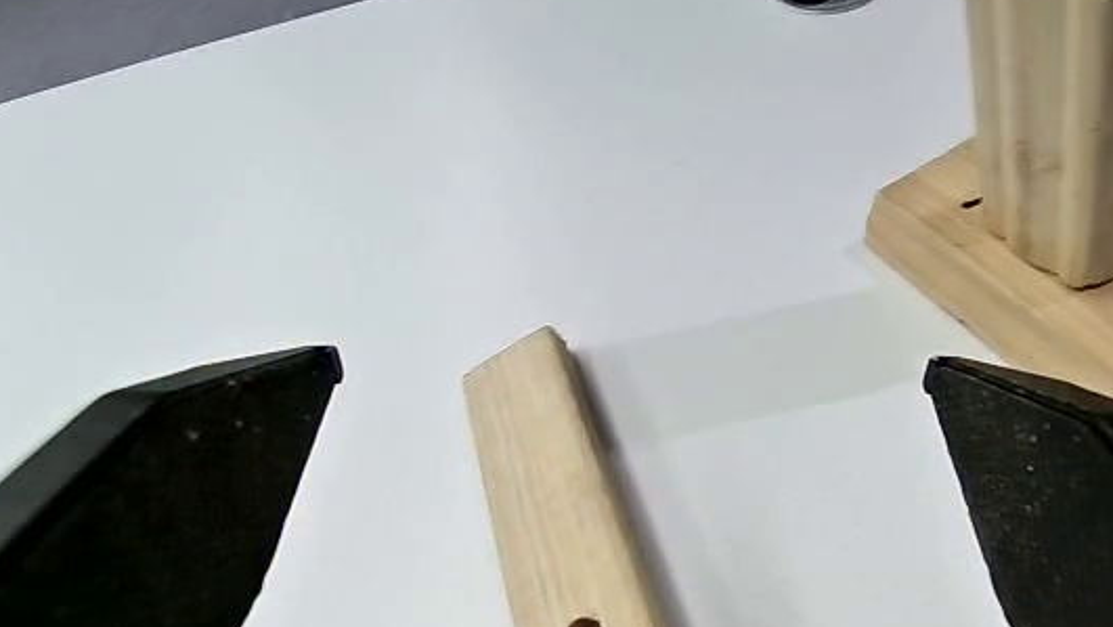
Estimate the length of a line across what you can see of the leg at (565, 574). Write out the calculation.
Physical size ≈ 3.6 cm
Edge pixels: (509, 595), (639, 548)
Size in pixels = sqrt((639 - 509)^2 + (595 - 548)^2) = 138 px
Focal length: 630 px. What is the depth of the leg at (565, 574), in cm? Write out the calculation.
Distance = focal length * physical size / size in pixels = 630 * 3.6 / 138 = 16.4 cm
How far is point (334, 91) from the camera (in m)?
0.351
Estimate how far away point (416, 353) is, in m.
0.238
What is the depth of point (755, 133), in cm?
27.6
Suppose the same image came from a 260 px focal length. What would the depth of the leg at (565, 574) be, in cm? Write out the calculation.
Distance = focal length * physical size / size in pixels = 260 * 3.6 / 138 = 6.8 cm
